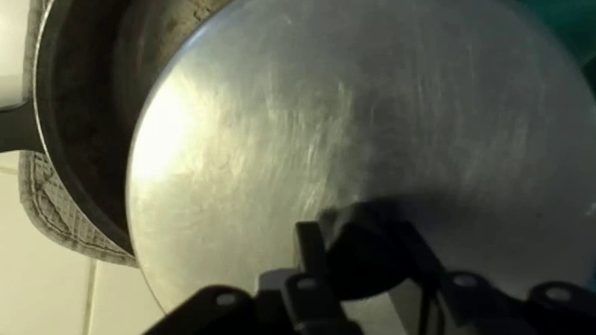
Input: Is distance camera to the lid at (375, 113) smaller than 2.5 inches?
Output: no
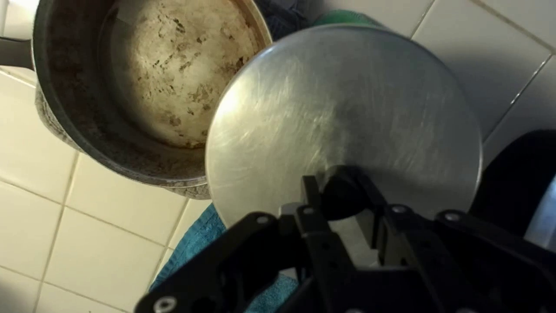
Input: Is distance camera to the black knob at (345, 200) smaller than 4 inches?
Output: no
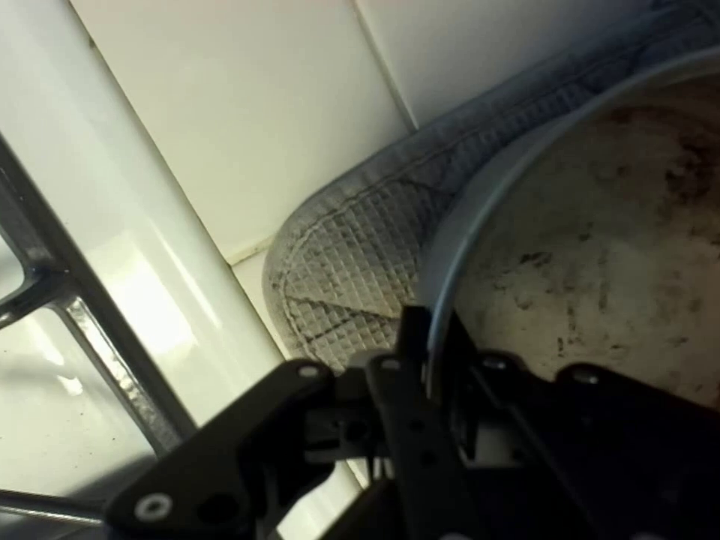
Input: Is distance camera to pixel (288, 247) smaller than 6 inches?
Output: no
